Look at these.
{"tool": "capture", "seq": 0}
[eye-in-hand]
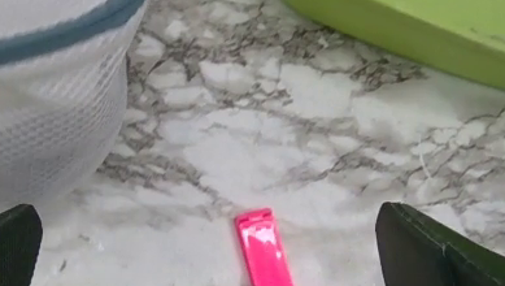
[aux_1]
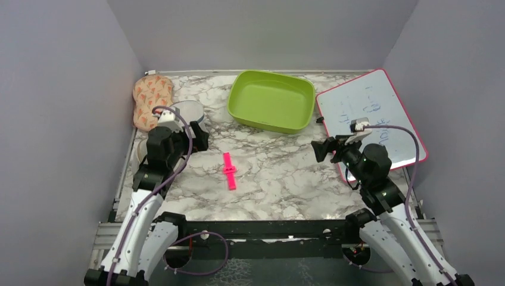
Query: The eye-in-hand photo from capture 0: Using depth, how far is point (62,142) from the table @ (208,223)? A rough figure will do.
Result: 13 centimetres
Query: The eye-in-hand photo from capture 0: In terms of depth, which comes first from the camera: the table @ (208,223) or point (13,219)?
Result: point (13,219)
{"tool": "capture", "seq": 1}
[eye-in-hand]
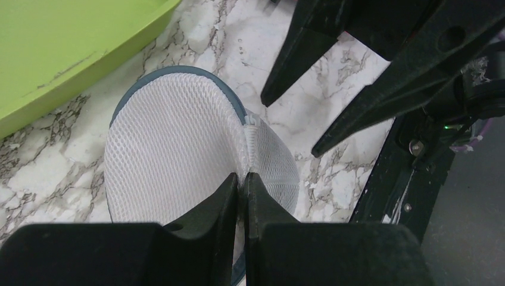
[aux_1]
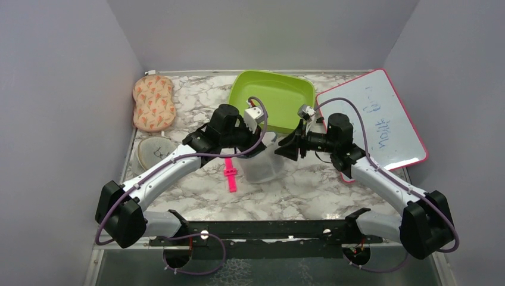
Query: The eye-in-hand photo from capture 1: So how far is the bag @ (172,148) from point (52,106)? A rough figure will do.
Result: 19 centimetres
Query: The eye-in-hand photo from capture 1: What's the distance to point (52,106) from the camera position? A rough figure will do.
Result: 28 centimetres
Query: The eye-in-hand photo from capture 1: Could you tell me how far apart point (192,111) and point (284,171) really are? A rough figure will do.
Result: 9 centimetres
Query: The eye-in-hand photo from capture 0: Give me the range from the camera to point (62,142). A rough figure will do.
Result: 26 centimetres
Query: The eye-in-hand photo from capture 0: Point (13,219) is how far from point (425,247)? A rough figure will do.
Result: 9 centimetres
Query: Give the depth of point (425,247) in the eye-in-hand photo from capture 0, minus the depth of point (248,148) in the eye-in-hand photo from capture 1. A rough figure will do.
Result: -3 centimetres
